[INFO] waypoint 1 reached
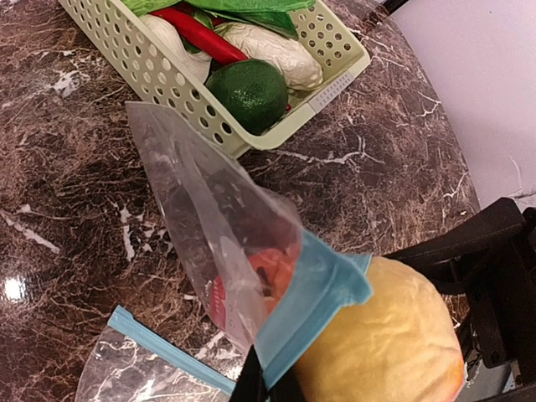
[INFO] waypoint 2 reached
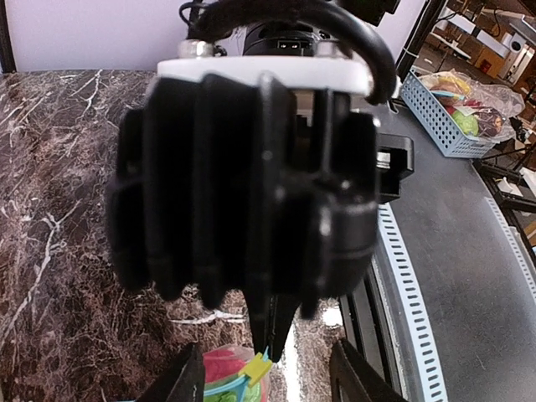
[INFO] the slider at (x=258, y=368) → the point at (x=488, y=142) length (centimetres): 73.7
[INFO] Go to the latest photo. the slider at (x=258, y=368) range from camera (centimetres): 11.1
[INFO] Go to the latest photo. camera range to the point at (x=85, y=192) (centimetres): 31.4
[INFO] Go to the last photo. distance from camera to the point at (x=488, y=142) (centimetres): 53.9
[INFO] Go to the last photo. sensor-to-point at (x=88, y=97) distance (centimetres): 43.5
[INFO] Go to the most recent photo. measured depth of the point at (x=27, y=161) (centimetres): 31.8
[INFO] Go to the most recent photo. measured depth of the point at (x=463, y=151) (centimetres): 56.6
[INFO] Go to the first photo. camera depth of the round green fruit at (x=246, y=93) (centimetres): 19.6
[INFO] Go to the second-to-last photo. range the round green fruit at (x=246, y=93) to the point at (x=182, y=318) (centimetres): 17.2
